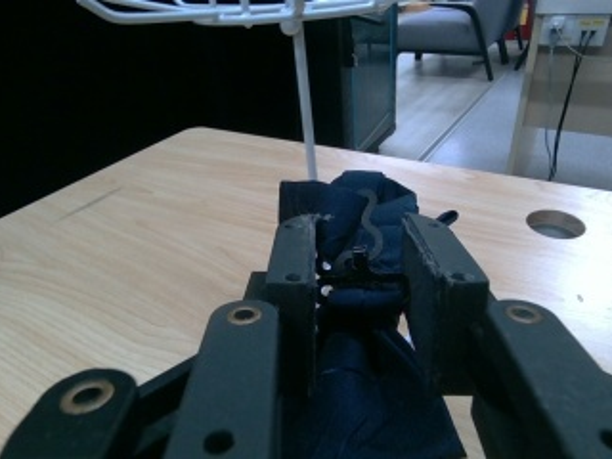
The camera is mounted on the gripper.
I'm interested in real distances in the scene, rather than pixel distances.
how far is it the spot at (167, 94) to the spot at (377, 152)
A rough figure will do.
1.1 meters
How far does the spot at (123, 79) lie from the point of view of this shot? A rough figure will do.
1.3 meters
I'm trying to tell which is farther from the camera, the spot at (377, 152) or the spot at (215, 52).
the spot at (377, 152)
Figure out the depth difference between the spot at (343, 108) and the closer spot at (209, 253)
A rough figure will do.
1.2 meters
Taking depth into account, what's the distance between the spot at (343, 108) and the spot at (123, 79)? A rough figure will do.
0.7 meters
